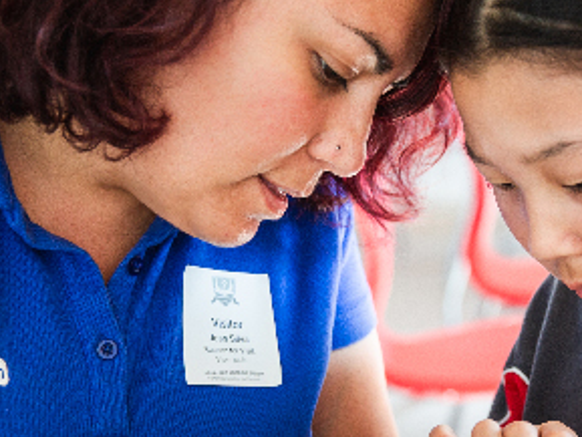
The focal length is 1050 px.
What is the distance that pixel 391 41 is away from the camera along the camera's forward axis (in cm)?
97

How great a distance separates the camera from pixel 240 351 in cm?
111

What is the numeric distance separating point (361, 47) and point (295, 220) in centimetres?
33

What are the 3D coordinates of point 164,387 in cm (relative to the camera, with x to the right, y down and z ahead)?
(-13, 17, 105)

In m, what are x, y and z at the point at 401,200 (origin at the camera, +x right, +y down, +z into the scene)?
(0.14, -0.02, 1.32)

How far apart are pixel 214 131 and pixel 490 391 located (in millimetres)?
1597

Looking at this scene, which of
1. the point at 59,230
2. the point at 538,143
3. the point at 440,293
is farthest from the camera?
the point at 440,293

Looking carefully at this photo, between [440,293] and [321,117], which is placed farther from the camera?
[440,293]

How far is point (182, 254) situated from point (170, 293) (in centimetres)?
5

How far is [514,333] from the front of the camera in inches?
103

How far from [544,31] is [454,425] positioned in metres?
2.35

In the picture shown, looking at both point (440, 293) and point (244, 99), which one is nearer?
point (244, 99)

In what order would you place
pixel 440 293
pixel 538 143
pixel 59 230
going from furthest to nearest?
pixel 440 293 > pixel 59 230 > pixel 538 143

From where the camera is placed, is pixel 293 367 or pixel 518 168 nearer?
pixel 518 168

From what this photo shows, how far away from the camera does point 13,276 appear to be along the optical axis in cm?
101

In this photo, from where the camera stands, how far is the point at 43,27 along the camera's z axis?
971 mm

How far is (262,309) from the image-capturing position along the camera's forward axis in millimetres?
1163

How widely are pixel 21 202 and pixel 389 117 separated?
0.43 meters

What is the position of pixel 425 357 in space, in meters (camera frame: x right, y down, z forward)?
(0.33, 0.34, 2.53)

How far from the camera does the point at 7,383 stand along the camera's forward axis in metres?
0.98

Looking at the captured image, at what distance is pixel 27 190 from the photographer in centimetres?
107

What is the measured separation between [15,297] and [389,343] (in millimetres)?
1680

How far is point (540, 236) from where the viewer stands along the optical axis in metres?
0.94
